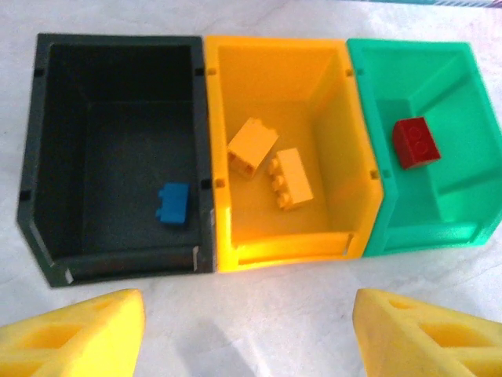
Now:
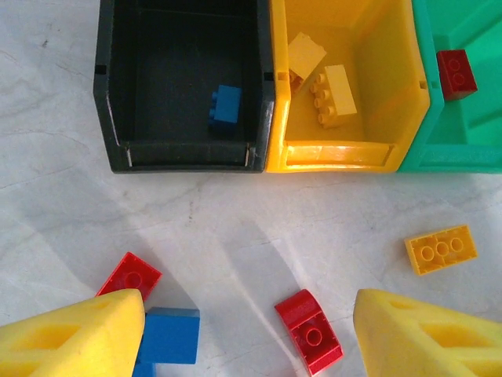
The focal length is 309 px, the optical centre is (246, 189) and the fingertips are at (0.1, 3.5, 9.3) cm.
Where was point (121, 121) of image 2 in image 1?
[58, 236]
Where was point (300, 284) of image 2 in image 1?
out of view
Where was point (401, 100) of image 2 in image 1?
[355, 187]
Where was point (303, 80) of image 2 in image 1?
[255, 168]
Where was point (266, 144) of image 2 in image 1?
[212, 248]
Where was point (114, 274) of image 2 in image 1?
out of view
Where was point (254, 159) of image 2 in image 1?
[202, 263]
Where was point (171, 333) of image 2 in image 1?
out of view
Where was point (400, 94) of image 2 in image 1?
[355, 180]
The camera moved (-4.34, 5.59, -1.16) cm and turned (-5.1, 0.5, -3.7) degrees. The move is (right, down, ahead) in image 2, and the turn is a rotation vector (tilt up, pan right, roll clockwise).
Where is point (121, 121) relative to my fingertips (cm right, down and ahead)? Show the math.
In image 1: (58, 236)
Lens distortion: small
Without the rotation = (58, 236) rotated by (5.1, -0.5, 3.7) degrees = (54, 196)
Disparity in y = 196 - 121 = 75 px
Pixels from centre = 196 - 189 = 7 px
Depth = (focal length * move down - pixels from centre * move ahead) / disparity = (309 * 5.59 - 7 * (-1.16)) / 75 = (1727.31 - (-8.12)) / 75 = 1735.43 / 75 = 23.1 cm
Right of the camera = (x - centre x) * depth / focal length = (121 - 246) * 23.1 / 309 = -9.3 cm
Down from the camera = (y - centre y) * depth / focal length = (121 - 189) * 23.1 / 309 = -5.1 cm
Offset = (right, down, depth) - fingertips = (-9.3, -5.1, 23.1) - (0.1, 3.5, 9.3) = (-9.4, -8.6, 13.8) cm
Is that point where the fingertips would close? no
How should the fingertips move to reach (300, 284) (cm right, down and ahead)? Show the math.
In image 1: out of view, so can't triangulate
Depth ≈ 27.1 cm
Right of the camera = (x - centre x) * depth / focal length = (300 - 246) * 27.1 / 309 = 4.7 cm
Down from the camera = (y - centre y) * depth / focal length = (284 - 189) * 27.1 / 309 = 8.3 cm
Offset = (right, down, depth) - fingertips = (4.7, 8.3, 27.1) - (0.1, 3.5, 9.3) = (4.6, 4.8, 17.8) cm
Is that point where the fingertips would close? no
